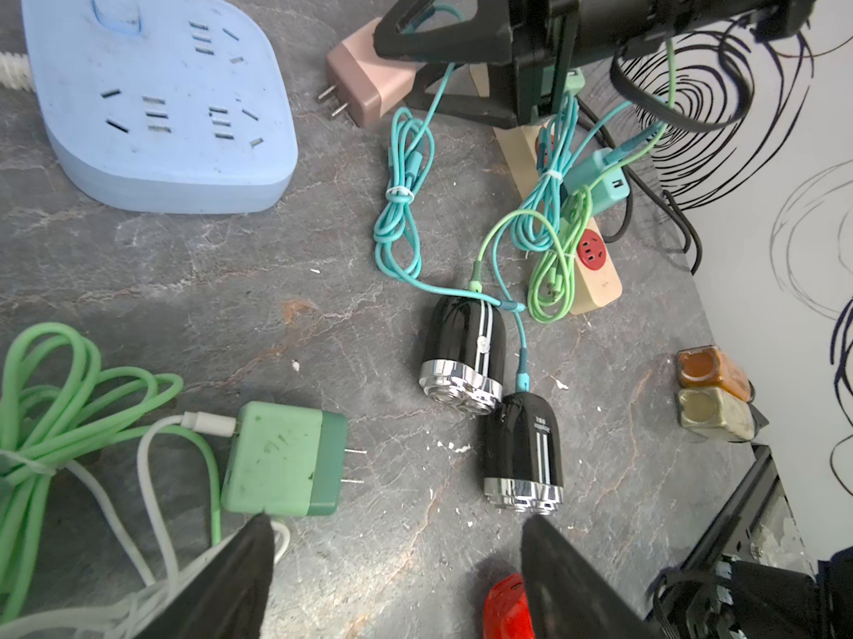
Question: Can you estimate how wide the green adapter at pixel (283, 468) actually is?
[A] 4.8 centimeters
[B] 0.5 centimeters
[C] 1.0 centimeters
[D] 2.2 centimeters
Answer: [A]

Question: Which sits further from the lens, the green adapter at pixel (283, 468) or the teal plug at pixel (607, 185)?
[A] the green adapter
[B] the teal plug
Answer: [B]

